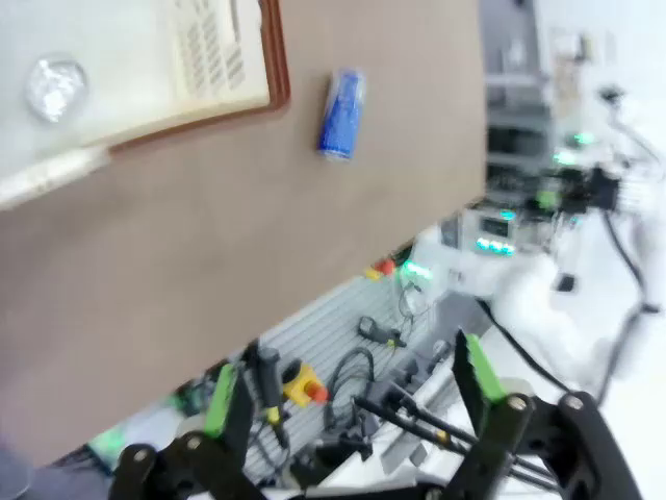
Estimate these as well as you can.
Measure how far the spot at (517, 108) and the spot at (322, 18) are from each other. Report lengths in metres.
about 2.579 m
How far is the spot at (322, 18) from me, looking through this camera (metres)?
about 0.504 m
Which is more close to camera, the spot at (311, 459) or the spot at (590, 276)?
the spot at (311, 459)
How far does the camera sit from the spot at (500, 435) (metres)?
about 0.088 m
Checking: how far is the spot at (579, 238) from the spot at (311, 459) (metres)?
about 3.073 m
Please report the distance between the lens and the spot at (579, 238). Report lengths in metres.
about 2.902 m
